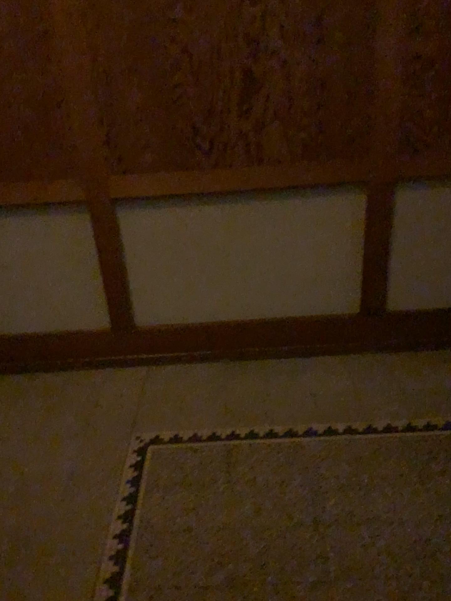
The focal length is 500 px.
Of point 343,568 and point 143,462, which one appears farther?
point 143,462

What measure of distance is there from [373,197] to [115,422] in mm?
1535

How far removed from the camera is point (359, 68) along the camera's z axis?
203cm

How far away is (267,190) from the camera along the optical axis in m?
2.25

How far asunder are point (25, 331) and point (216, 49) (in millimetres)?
1630

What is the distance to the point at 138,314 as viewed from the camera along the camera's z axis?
2525 mm

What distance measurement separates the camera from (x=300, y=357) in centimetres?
256

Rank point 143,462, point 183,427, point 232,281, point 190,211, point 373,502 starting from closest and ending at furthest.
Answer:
point 373,502, point 143,462, point 183,427, point 190,211, point 232,281

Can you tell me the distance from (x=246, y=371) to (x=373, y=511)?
38.3 inches

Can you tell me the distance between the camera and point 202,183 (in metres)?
2.23

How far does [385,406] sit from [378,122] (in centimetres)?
122

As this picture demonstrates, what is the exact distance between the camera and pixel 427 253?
239 cm

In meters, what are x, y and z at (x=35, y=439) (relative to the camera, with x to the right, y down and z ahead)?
(-0.81, 0.62, 2.15)

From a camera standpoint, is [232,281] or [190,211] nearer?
[190,211]

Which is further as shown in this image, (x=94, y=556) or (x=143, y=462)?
(x=143, y=462)

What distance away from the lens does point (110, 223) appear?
7.56 feet

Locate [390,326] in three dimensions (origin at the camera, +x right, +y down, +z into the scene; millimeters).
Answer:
(840, 165, 2541)

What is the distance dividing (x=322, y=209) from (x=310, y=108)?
448mm

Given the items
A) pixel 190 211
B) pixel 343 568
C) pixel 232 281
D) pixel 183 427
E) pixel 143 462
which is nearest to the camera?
pixel 343 568

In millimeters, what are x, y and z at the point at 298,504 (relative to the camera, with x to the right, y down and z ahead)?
(257, 733, 1738)

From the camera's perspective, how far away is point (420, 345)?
8.40 feet

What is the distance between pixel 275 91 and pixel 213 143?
327 mm

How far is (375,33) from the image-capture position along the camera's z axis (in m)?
1.97
